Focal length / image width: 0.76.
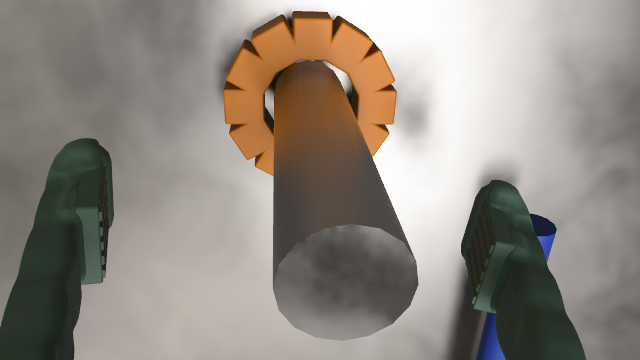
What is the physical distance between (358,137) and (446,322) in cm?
18.1

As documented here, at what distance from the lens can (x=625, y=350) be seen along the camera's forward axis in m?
0.308

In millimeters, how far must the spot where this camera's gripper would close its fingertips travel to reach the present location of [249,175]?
61

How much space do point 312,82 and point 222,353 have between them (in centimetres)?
17.7

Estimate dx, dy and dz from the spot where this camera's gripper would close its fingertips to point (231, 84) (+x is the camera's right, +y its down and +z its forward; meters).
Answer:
(-0.028, -0.046, 0.023)

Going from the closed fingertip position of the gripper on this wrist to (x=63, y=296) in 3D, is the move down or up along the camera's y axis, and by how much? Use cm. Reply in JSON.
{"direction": "down", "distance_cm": 1.7}

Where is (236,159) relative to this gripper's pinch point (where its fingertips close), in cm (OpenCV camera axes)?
(-3.1, -1.7, 5.1)

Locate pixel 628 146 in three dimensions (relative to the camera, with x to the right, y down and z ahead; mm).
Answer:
(151, -16, 241)

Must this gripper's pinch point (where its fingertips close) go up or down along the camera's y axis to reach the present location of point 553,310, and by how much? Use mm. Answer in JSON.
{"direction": "down", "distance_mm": 25}

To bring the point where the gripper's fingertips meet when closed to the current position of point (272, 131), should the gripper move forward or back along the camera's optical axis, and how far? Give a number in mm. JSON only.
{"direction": "forward", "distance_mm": 28}

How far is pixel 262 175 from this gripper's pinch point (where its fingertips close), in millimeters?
60

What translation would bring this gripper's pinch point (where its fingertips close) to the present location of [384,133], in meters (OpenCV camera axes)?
(0.035, -0.027, 0.031)

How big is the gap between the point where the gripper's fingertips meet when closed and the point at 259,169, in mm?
59

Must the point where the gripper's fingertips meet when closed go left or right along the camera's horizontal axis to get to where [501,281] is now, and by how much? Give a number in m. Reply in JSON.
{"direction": "right", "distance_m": 0.062}

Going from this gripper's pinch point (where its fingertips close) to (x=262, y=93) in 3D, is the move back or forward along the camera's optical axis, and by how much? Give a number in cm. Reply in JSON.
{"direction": "forward", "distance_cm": 1.9}

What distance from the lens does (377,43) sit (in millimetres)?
208

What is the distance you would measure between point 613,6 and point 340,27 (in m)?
0.120

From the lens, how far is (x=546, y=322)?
11.5 cm

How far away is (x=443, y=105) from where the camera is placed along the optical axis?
8.80 inches

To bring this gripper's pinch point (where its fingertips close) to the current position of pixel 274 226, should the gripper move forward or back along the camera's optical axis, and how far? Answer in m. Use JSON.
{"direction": "back", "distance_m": 0.060}
